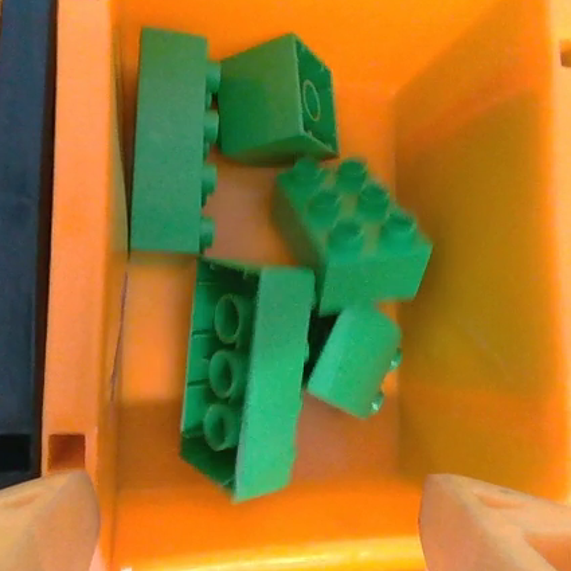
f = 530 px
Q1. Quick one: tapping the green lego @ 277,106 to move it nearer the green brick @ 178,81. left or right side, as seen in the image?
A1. Right

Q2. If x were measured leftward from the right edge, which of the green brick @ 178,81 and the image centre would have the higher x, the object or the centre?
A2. The object

